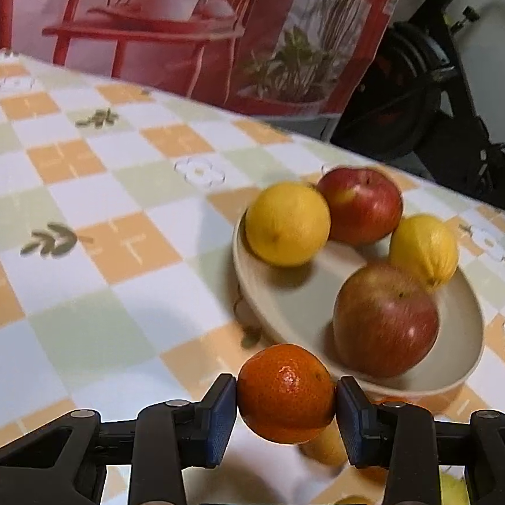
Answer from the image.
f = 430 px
Which side, right or left, should the arm veer to deliberately nudge the red apple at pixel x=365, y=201?
Right.
If you numbered the round yellow citrus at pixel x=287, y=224 and the red apple from right to left, which would get number 1: the red apple or the round yellow citrus?
The red apple.
